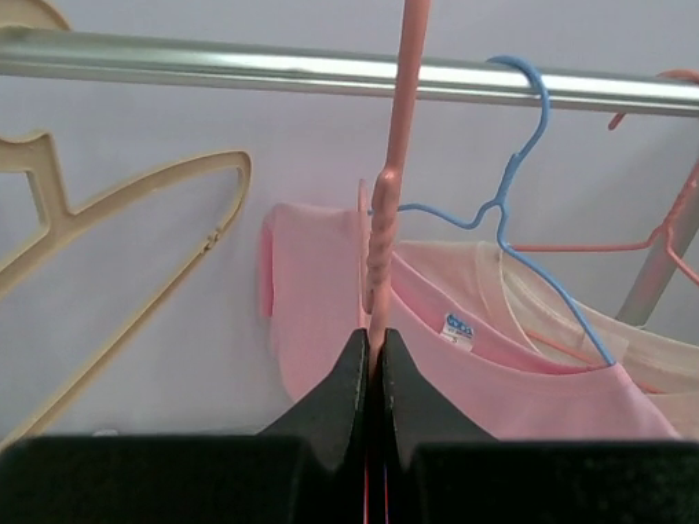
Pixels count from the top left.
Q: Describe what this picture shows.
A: Pink and cream garments and several plastic-coated hangers hang on a metal rail against a pale wall, with a dark gripper holding a pink hanger in the foreground.
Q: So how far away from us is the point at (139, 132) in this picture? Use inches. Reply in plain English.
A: That's 19.1 inches.
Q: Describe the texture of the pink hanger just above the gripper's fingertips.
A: It has a twisted, spiral texture.
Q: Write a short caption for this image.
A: Gripper at a clothes rail
